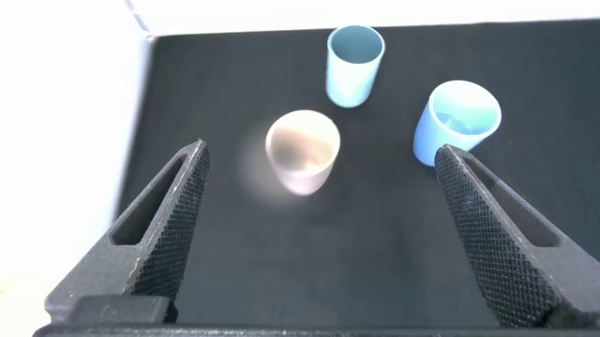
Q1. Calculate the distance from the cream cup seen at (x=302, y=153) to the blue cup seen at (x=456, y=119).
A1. Approx. 205 mm.

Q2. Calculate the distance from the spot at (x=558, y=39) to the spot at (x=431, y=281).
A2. Approx. 480 mm.

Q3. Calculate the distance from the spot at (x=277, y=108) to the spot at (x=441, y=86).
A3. Approx. 233 mm.

